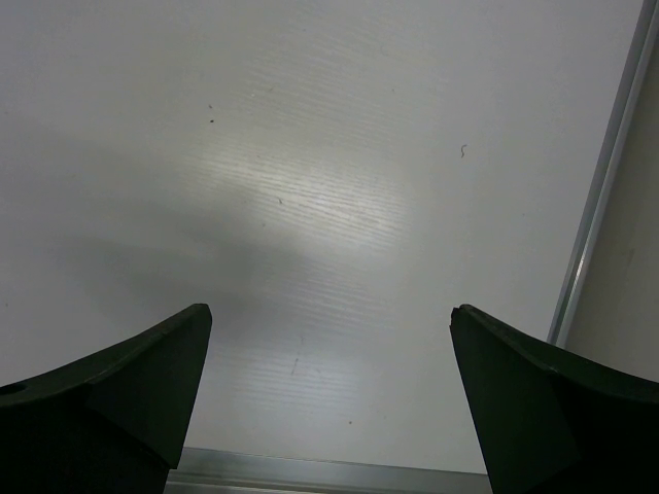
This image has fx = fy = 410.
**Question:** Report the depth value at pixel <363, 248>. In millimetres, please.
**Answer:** 304

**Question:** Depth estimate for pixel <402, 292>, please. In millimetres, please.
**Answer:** 316

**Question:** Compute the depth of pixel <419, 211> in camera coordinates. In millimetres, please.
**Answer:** 311

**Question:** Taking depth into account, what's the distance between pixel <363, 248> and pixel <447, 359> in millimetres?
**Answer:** 120

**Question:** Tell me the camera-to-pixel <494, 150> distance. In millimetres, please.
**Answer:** 320

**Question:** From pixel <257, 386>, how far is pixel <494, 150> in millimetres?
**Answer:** 258

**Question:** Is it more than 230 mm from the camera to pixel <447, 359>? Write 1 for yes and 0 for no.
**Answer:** 1

